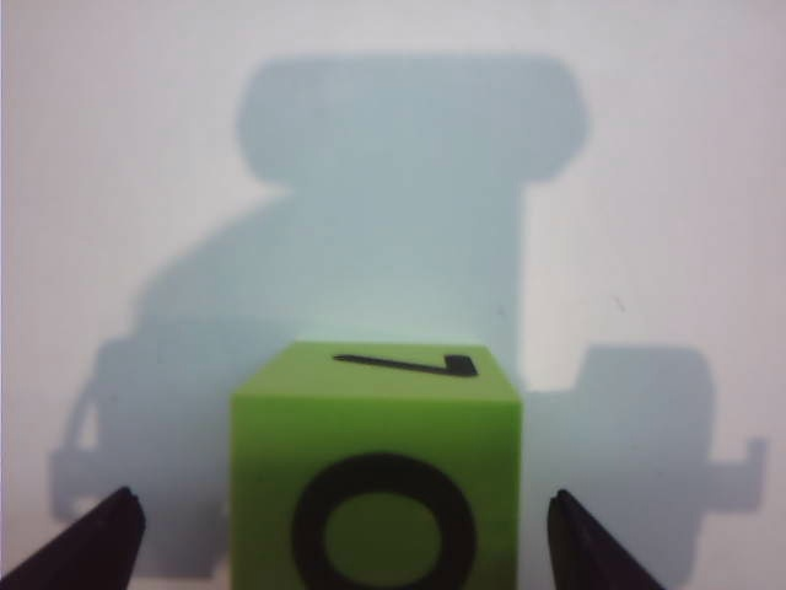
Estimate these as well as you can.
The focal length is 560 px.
<question>how far sideways is the green block at (375, 481) from the tool tip</question>
<answer>0.2 inches right.</answer>
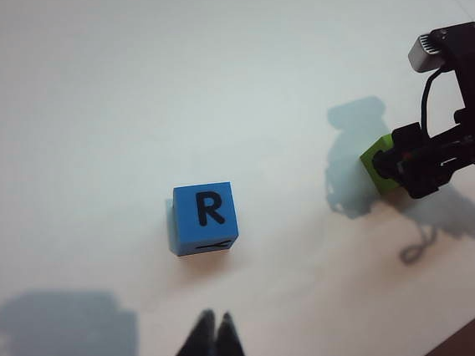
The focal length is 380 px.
<question>how far sideways is the blue block at (204, 216) from the tool tip</question>
<answer>1.4 inches left.</answer>
